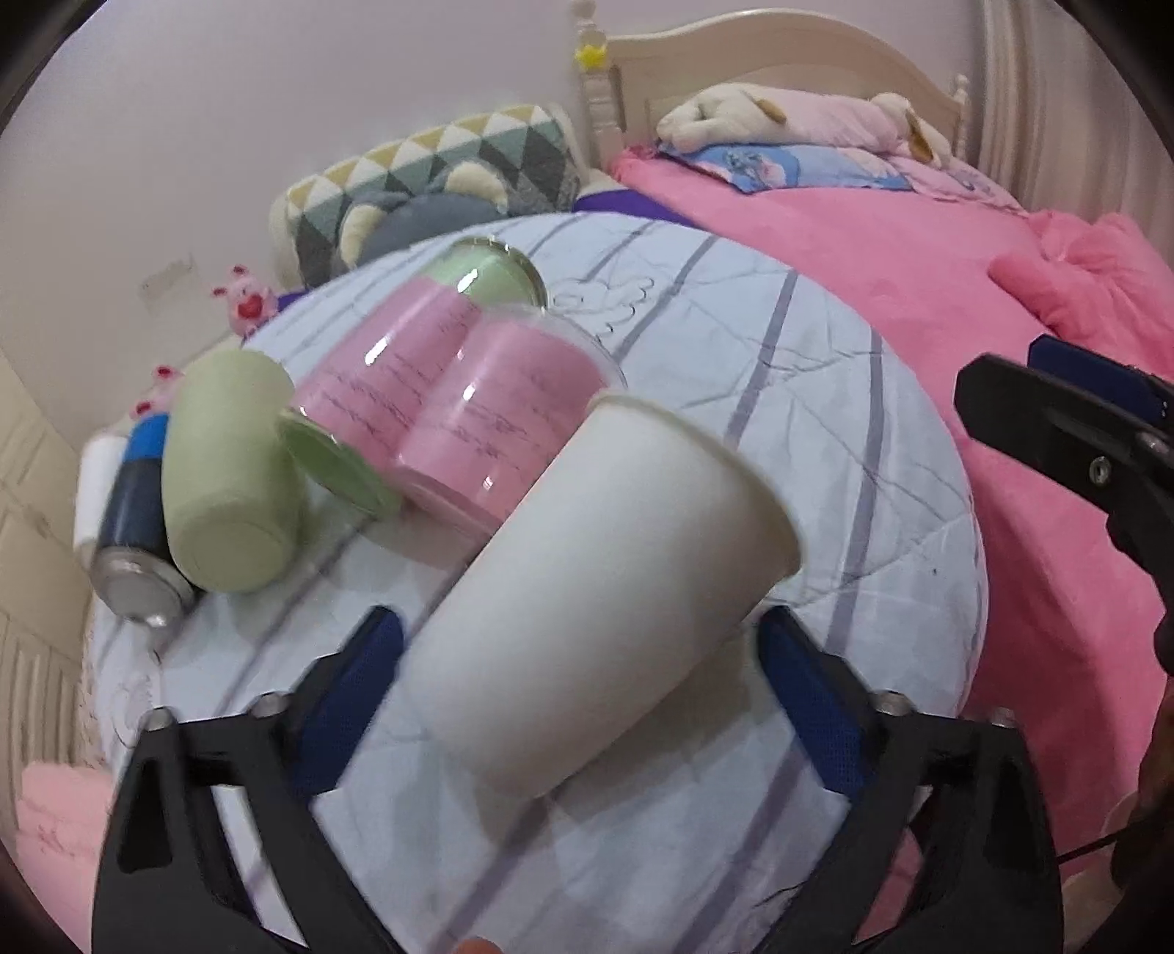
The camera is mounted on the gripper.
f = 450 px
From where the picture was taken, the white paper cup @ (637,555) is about 8 centimeters away.
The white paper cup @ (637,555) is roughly 5 centimeters across.
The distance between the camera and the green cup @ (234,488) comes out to 13 centimeters.
